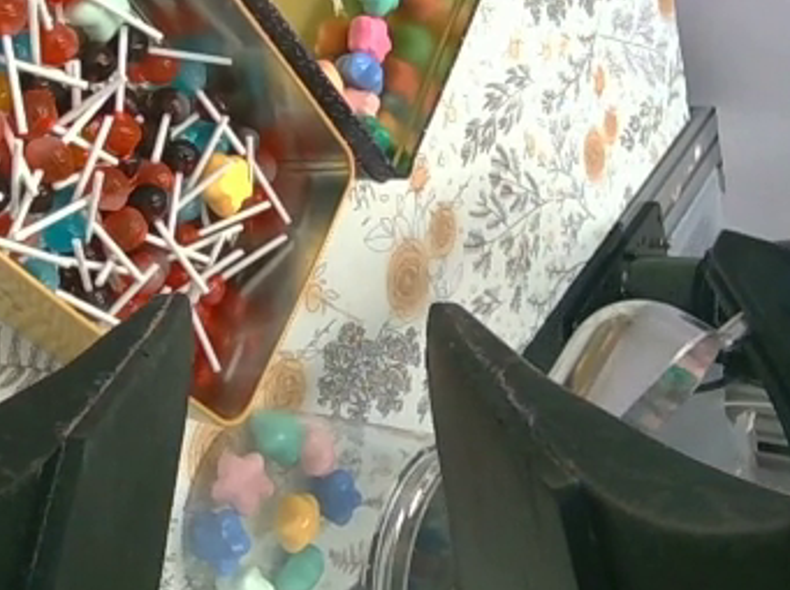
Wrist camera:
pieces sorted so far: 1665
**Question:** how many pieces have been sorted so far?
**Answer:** 1665 pieces have been sorted so far.

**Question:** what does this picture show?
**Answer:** Two dark gripper fingers are over a floral-patterned surface with a bin of small lollipops and containers of colourful candy-like pieces.

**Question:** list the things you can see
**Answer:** lollipops, star-shaped candies, containers, floral-patterned surface, dark gripper fingers

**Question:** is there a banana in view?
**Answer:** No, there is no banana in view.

**Question:** What is the forward (approach-axis) distance from the jaw tips to the point @ (288, 526)?
**Answer:** 37 millimeters.

